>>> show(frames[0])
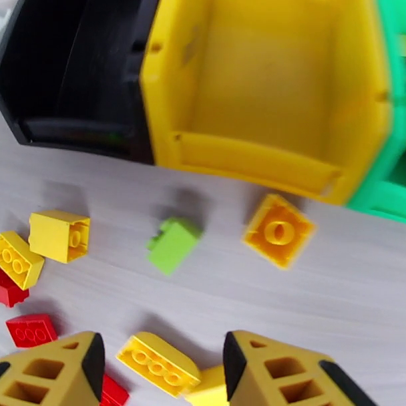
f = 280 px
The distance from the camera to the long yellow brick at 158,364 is 19.2 cm.
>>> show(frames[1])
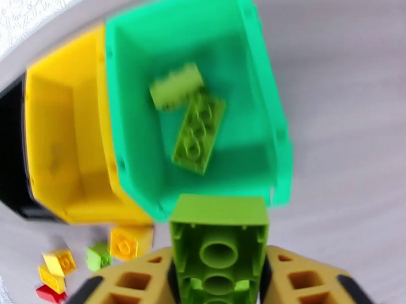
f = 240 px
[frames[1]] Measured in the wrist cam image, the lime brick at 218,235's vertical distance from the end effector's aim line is 2.5 cm up.
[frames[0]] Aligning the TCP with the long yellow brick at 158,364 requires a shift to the left.
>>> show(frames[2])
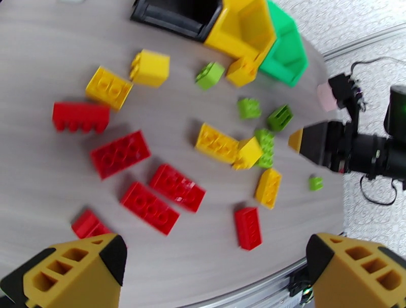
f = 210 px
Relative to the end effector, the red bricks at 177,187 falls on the left.
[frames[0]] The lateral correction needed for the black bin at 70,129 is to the left.
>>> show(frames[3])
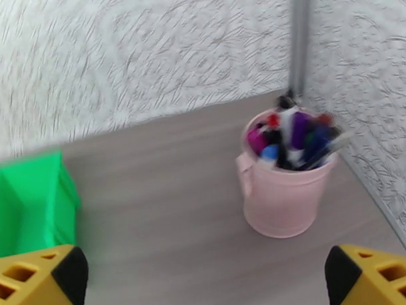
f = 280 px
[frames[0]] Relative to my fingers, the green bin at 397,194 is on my right.
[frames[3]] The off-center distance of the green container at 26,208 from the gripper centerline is 28.2 cm left.
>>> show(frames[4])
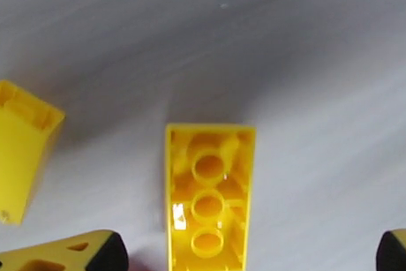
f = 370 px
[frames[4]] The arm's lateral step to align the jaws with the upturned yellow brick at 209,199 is 1.3 cm left.
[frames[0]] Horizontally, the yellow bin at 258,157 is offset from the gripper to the right.
